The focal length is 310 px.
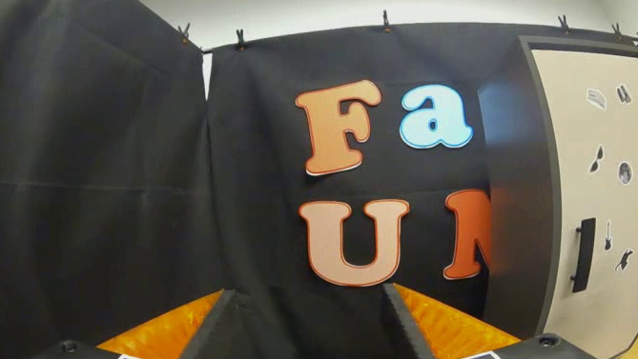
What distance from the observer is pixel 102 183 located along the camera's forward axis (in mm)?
521

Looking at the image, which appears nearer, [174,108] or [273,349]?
[174,108]

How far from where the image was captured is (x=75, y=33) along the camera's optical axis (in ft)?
1.315

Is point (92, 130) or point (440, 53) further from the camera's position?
point (440, 53)

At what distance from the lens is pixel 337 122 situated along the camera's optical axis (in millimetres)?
954

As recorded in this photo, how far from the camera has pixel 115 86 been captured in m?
0.561

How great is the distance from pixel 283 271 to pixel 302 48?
0.899m

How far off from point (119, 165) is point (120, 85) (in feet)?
0.711

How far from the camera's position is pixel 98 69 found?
493 mm

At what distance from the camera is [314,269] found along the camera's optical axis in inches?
37.20

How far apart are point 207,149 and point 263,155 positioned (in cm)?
19.4

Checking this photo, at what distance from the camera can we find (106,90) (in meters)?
0.528

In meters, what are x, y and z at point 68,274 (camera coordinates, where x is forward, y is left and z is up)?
(0.389, 0.447, -0.212)

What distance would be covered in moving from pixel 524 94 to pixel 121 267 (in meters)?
0.894

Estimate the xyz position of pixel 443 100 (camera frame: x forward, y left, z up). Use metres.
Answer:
(0.888, -0.403, 0.279)

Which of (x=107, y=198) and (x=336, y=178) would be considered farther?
(x=336, y=178)

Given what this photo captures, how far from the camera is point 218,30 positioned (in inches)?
59.93
